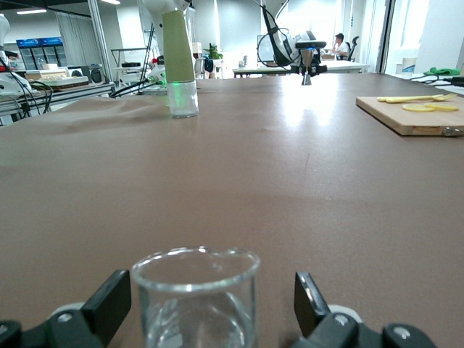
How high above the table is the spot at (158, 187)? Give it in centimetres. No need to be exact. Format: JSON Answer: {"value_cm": 0}
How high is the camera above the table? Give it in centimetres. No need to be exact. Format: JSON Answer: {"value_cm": 13}
